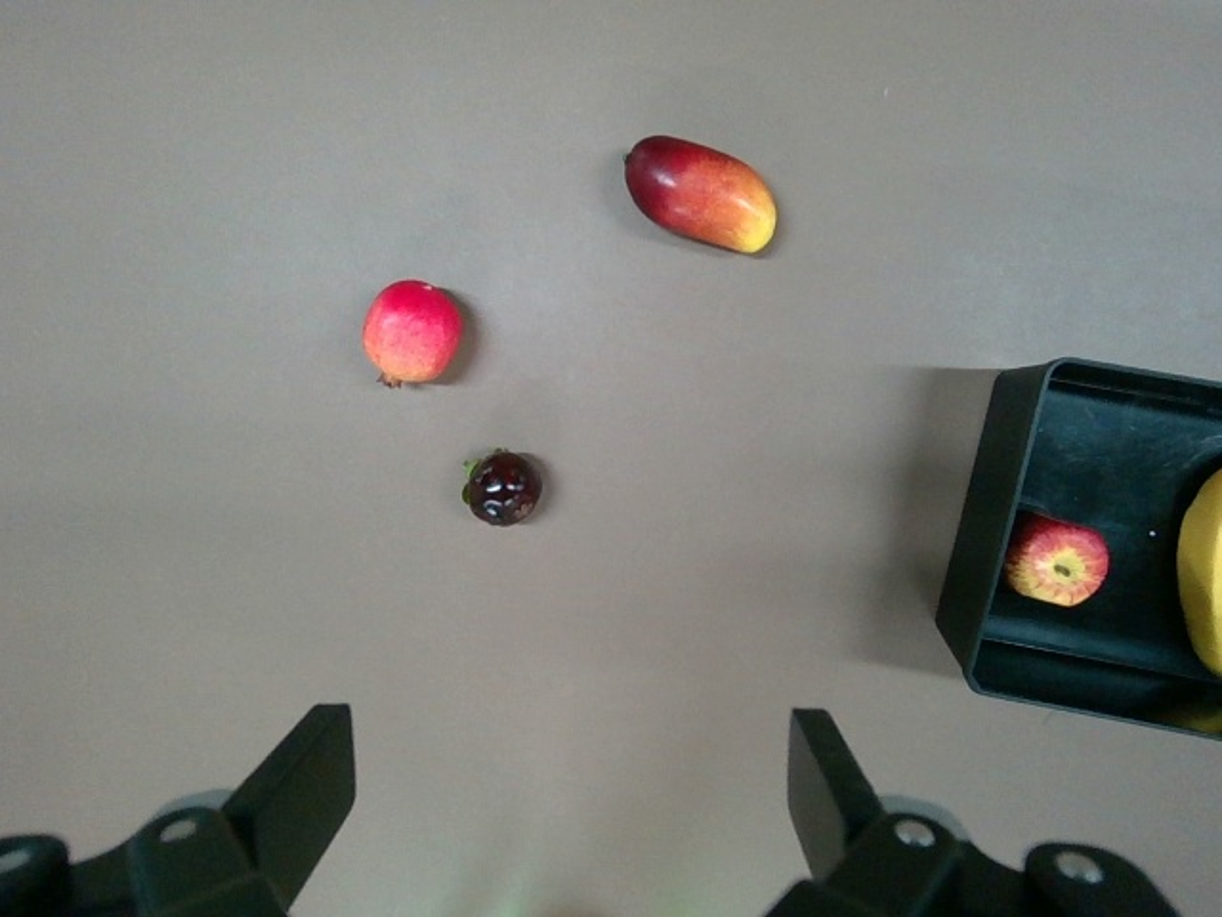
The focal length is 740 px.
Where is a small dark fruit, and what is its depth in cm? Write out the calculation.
Location: (503, 488)
Endpoints: (491, 525), (515, 454)
Apparent span = sqrt((515 - 491)^2 + (525 - 454)^2) = 75 px
True span ≈ 6.0 cm
Depth = focal length * true span / apparent span = 740 * 6.0 / 75 = 59.2 cm
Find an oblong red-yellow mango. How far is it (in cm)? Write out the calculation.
Location: (701, 193)
Endpoints: (625, 169), (777, 219)
Apparent span = sqrt((777 - 625)^2 + (219 - 169)^2) = 160 px
True span ≈ 11.9 cm
Depth = focal length * true span / apparent span = 740 * 11.9 / 160 = 55.0 cm
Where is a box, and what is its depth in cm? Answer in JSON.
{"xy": [993, 554], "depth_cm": 51.5}
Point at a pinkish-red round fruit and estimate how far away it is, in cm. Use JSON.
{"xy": [411, 331], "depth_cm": 56.3}
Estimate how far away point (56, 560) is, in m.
0.69
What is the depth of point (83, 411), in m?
0.66
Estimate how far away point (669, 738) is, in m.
0.66
